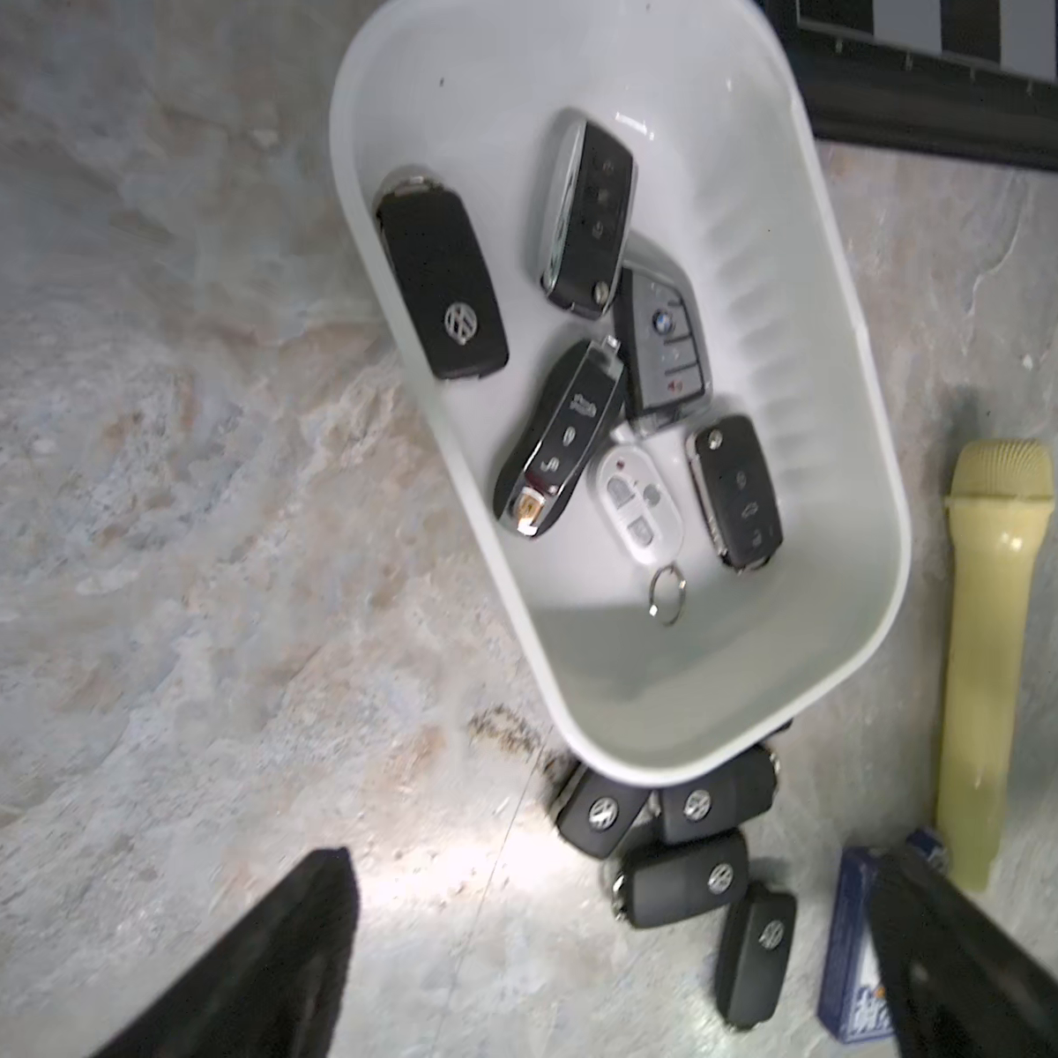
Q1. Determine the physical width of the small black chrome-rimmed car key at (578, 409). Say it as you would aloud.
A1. three centimetres

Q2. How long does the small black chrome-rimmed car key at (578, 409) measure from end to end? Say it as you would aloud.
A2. eight centimetres

